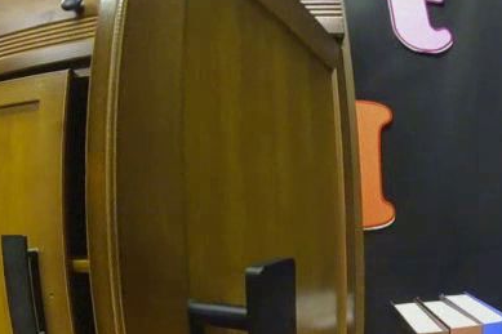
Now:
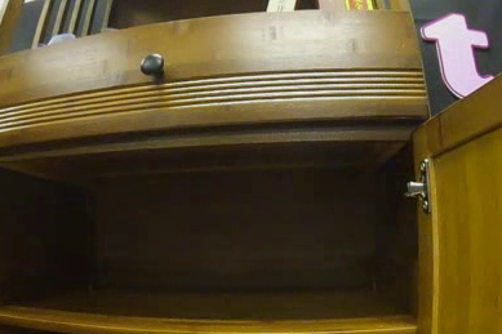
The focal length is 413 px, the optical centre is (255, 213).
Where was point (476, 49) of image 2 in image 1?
[430, 4]
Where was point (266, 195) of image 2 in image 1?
hidden
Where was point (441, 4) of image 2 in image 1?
out of view
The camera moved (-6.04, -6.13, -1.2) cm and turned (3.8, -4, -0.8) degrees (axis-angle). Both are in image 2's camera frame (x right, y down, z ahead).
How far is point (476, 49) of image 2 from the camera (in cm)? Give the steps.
In image 1: (430, 4)
Lens distortion: too large to triangulate
Depth ≈ 93.1 cm
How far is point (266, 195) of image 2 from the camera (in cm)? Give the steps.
In image 1: hidden, so can't triangulate
Depth ≈ 81.5 cm
